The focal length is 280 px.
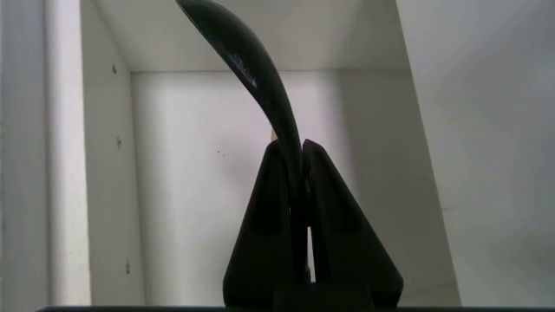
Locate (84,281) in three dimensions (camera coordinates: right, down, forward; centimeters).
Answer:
(-10.2, 6.7, 15.0)

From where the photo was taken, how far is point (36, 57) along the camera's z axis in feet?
0.488

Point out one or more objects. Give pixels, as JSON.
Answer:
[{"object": "black spoon", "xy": [247, 60]}]

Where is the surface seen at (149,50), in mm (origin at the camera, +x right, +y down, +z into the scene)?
(-120, -102, 268)

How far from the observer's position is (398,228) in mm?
344

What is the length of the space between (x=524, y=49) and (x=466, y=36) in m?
0.029

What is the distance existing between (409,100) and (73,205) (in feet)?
1.252

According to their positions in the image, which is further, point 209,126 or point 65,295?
point 209,126

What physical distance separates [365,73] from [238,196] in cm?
22.8

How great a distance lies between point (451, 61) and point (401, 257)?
10.46 inches

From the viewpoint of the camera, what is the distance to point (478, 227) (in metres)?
0.138

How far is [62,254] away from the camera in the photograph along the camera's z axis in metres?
0.147

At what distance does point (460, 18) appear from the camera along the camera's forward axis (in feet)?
0.460

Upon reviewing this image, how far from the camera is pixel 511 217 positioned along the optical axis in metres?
0.125

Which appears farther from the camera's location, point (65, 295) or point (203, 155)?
point (203, 155)

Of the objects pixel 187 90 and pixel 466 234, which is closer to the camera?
pixel 466 234

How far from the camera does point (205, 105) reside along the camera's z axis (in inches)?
12.41

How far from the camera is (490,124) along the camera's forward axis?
13.0cm
